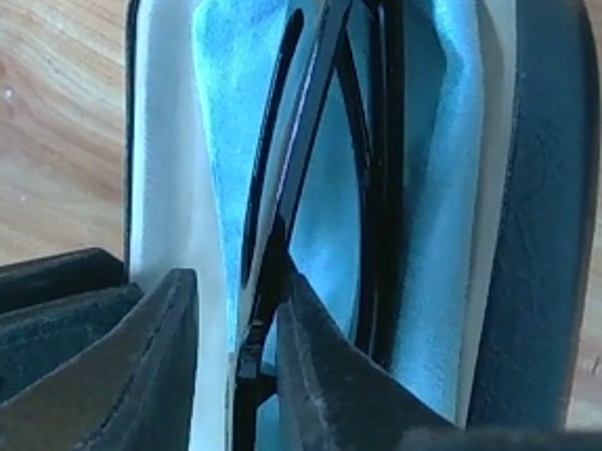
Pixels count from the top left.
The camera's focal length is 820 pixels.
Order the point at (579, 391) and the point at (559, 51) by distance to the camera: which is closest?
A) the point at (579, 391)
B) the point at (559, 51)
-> B)
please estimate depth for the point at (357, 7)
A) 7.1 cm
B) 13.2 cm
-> B)
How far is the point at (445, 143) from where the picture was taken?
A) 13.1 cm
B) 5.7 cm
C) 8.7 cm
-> A)
